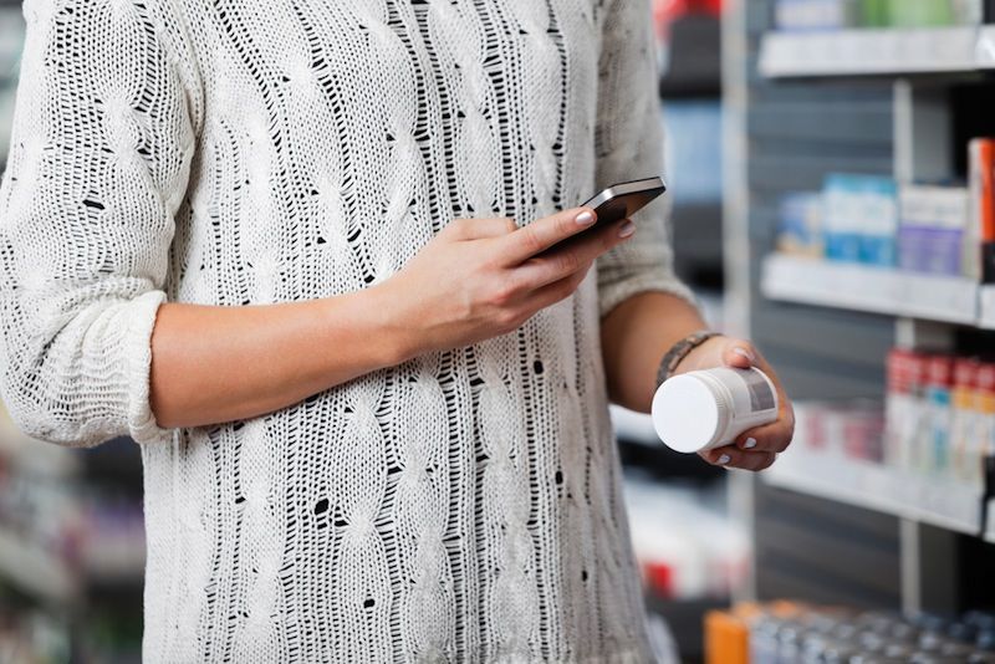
Question: Measure the width of the white pill bottle at (712, 407) from the image. Use feet. Answer in JSON.
Answer: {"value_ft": 0.2}

Question: How long is the product box at (964, 419) at its longest point (feet)? Answer in JSON.
Answer: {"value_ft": 0.4}

Question: Tell me if the blurred product package at (860, 219) would slide into a 0.61 feet opening without touching the sides. Answer in JSON.
Answer: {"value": true}

